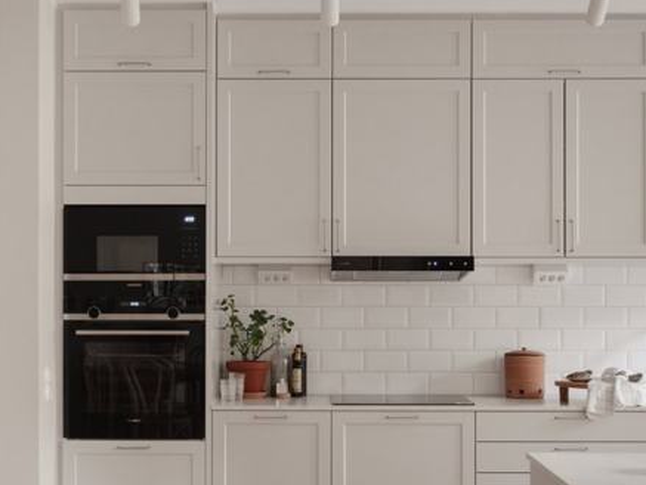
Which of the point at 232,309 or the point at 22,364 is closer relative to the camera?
the point at 22,364

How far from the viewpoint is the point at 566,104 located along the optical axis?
503cm

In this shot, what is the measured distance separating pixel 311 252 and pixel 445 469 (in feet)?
3.79

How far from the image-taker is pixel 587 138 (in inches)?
198

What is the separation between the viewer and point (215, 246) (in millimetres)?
4846

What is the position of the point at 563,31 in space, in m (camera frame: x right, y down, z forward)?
(1.10, -0.95, 5.06)

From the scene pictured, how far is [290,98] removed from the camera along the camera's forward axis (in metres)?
4.95

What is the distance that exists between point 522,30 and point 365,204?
1.07 meters

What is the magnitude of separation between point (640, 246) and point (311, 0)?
73.5 inches

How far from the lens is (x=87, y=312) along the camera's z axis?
4.69m

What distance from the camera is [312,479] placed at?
472 centimetres

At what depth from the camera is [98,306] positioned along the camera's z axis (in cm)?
469

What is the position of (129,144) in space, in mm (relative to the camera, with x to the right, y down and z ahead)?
(-869, -437, 4787)

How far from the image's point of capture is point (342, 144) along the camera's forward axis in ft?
16.3

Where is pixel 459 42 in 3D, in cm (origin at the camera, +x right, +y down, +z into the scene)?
(62, -91, 502)

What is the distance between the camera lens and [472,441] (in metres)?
4.76

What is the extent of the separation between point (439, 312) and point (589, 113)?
1180mm

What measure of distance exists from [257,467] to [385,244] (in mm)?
1173

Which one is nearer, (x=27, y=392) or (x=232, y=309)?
(x=27, y=392)

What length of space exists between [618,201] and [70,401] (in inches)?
105
